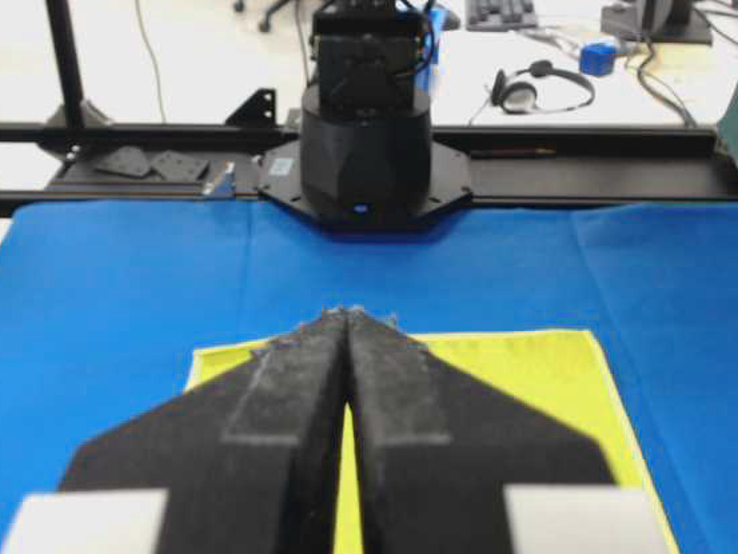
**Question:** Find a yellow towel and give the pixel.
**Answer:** (526, 383)

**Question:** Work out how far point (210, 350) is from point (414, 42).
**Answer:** 10.5 inches

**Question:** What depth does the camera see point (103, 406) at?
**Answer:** 21.6 inches

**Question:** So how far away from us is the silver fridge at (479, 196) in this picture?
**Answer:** not found

